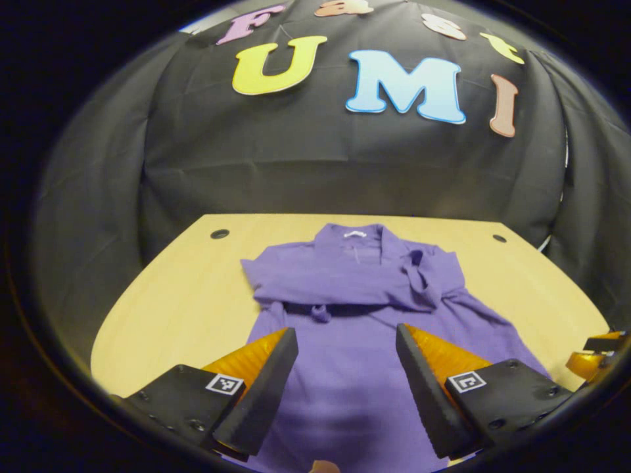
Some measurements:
Any purple buttoned garment in view?
yes

Report the depth value at pixel (304, 316).
roughly 30.6 centimeters

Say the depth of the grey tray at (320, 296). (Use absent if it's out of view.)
absent

Where in the image do you see the wooden table, and how far from the camera (in centimeters)? (Use absent if it's out of view.)
(175, 295), 34.3 centimeters

